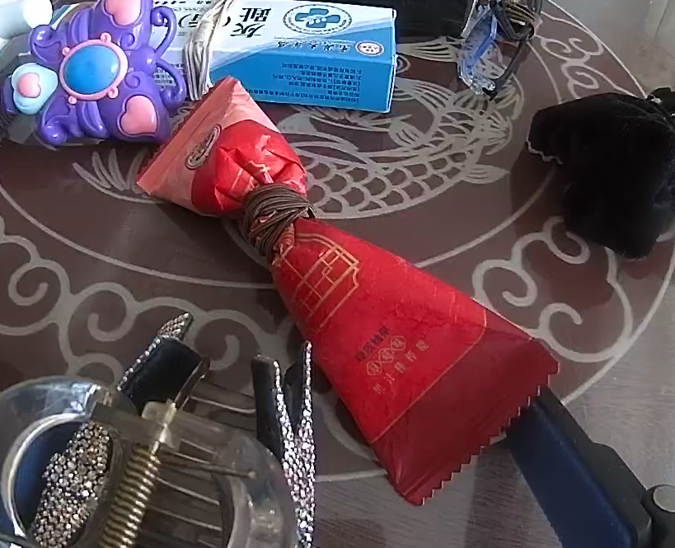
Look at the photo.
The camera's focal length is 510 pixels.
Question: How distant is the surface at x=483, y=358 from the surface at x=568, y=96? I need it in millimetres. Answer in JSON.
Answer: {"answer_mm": 147}

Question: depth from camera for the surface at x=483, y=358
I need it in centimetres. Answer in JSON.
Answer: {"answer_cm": 10.0}

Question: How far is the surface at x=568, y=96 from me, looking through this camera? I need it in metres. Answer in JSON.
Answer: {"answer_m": 0.192}

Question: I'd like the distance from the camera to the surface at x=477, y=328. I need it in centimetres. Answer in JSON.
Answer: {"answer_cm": 10.1}

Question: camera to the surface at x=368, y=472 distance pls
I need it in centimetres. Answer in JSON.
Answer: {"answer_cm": 10.9}

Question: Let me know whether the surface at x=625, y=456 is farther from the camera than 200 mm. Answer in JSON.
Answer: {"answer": false}

